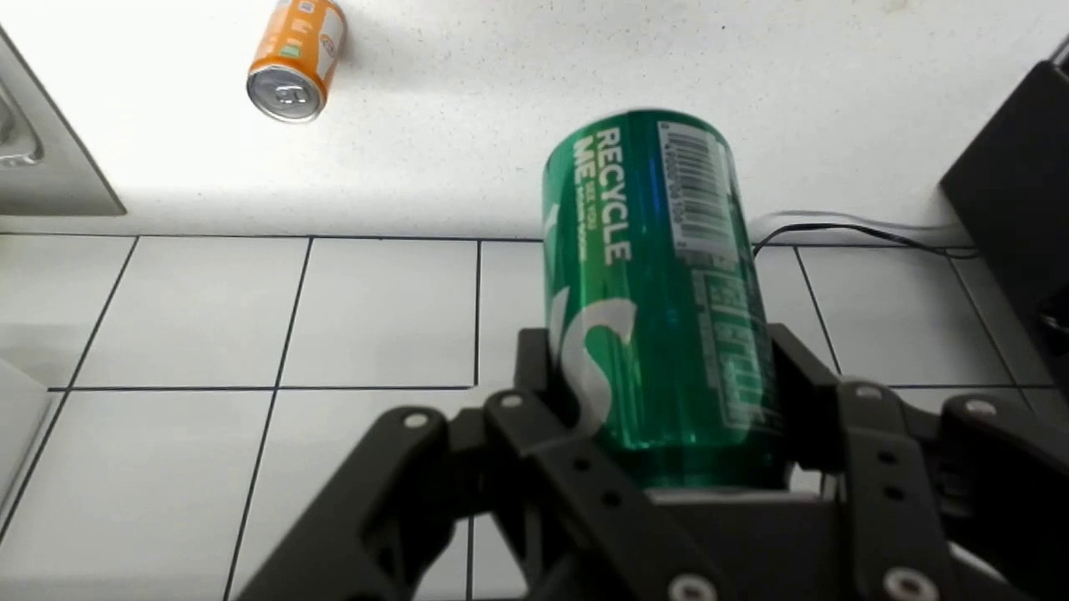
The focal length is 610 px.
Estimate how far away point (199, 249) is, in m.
0.721
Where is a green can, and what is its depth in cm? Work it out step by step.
Pixel: (655, 310)
Edges: (547, 323), (759, 292)
Apparent size = sqrt((759 - 547)**2 + (323 - 292)**2) = 214 px
Actual size ~ 5.2 cm
Depth = focal length * actual size / apparent size = 610 * 5.2 / 214 = 14.8 cm
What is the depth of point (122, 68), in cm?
54.8
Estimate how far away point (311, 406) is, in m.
0.611
